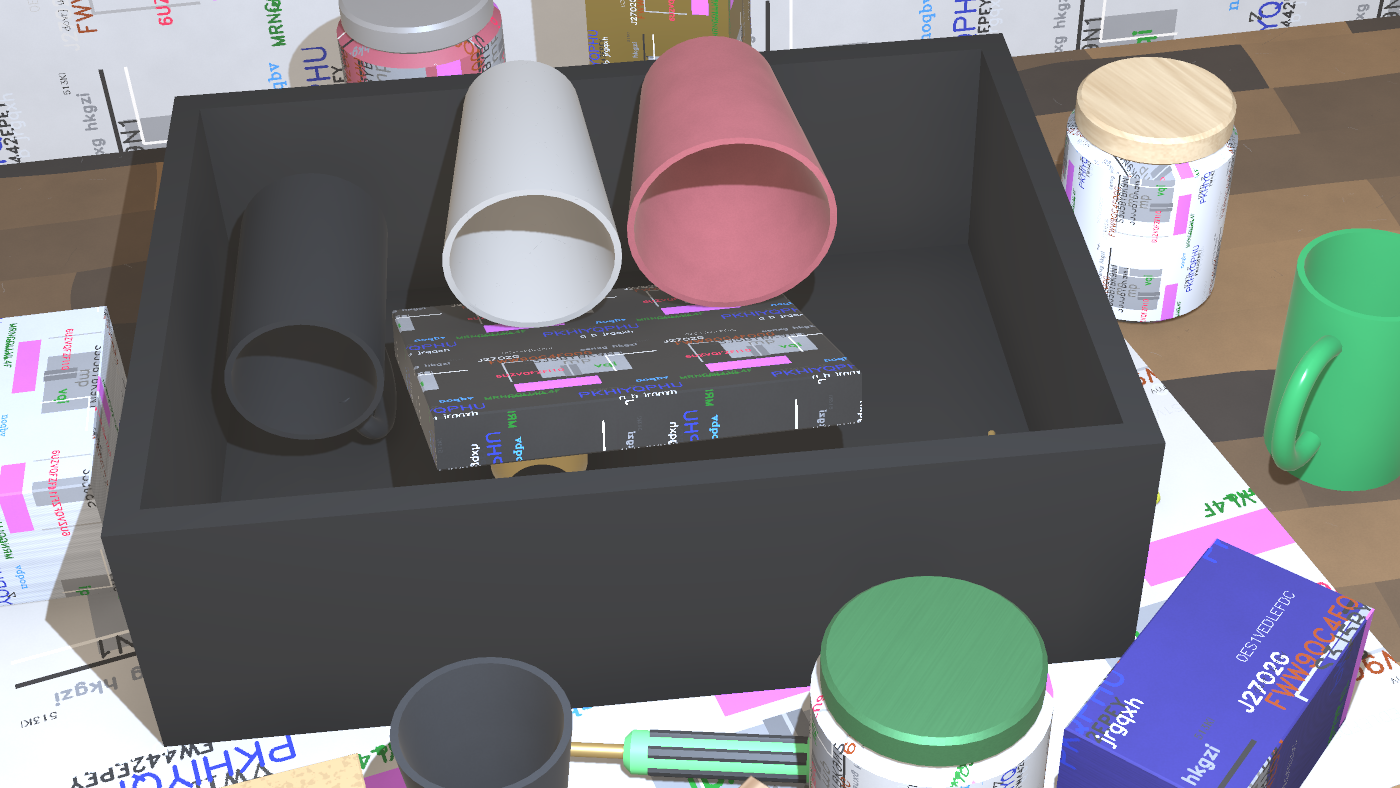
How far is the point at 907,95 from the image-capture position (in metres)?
1.025

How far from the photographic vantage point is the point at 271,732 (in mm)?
852

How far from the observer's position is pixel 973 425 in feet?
3.219

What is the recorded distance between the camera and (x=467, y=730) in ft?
2.582

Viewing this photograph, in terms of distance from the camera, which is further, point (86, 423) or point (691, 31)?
point (691, 31)

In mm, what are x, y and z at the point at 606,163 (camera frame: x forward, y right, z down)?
(1033, -46, -114)

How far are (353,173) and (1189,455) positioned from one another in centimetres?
42.1

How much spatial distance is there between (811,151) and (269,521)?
0.952 feet

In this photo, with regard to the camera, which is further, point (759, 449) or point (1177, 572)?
point (759, 449)

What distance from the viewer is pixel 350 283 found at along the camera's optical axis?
0.928 m

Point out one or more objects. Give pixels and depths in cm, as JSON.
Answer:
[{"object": "jar", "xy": [930, 691], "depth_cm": 72.8}, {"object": "mug", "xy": [1340, 364], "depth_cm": 90.2}]

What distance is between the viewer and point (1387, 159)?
1.140 metres

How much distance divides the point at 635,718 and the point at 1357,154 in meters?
0.549

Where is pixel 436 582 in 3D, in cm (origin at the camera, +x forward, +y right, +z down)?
(80.6, -10.1, 7.2)

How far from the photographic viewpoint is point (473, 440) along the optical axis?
82.3 centimetres

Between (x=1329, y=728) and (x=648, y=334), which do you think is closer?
(x=1329, y=728)

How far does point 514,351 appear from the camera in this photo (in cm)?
88.9

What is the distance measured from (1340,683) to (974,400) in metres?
0.248
